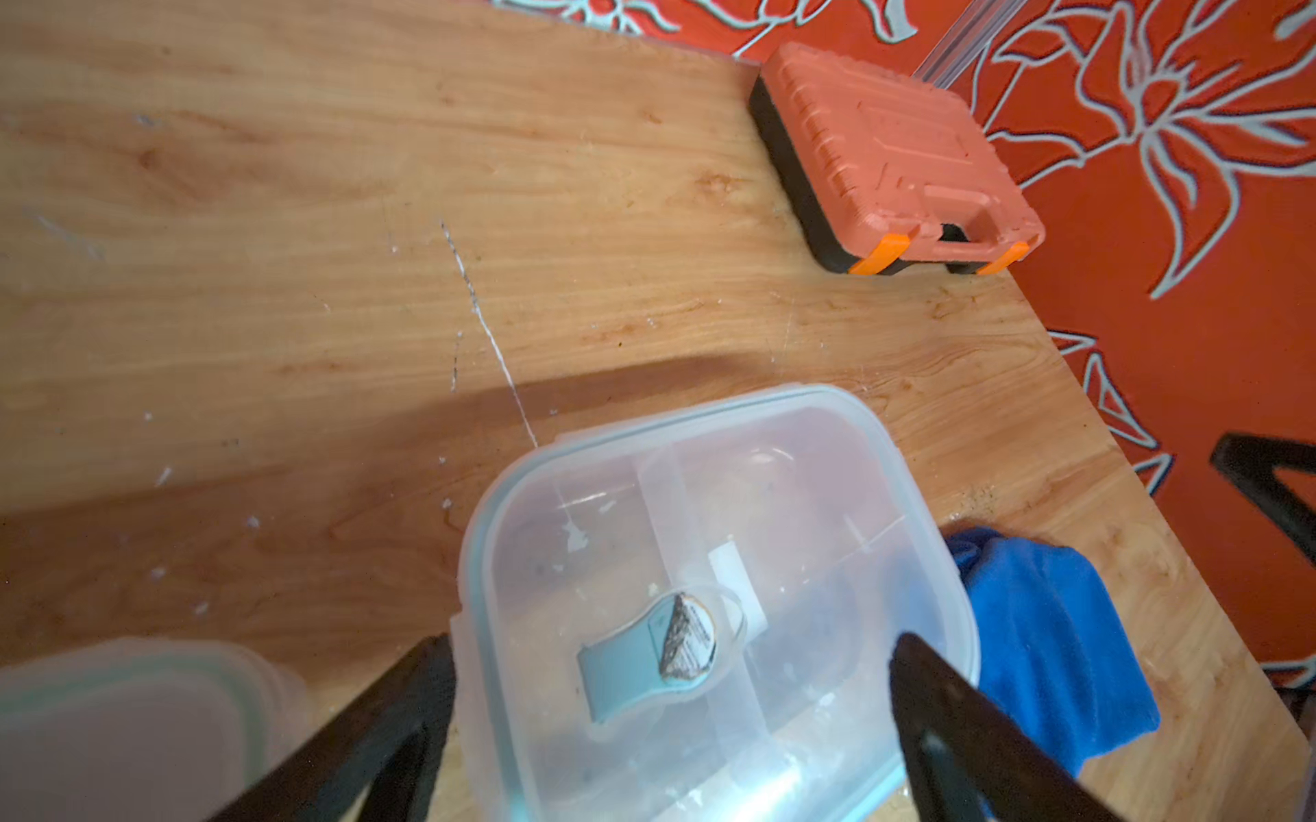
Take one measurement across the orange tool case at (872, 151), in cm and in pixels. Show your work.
Physical span ≈ 20.4 cm
Edge pixels: (805, 46), (942, 262)
Span in pixels = √((942 − 805)² + (262 − 46)²) = 256 px
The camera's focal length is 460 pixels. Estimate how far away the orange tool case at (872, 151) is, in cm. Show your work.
Depth = focal length × physical span ÷ span in pixels = 460 × 20.4 ÷ 256 = 36.7 cm
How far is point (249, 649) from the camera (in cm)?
15.7
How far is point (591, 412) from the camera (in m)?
0.24
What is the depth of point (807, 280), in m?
0.36
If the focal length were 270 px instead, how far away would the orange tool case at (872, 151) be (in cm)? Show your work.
Depth = focal length × physical span ÷ span in pixels = 270 × 20.4 ÷ 256 = 21.5 cm
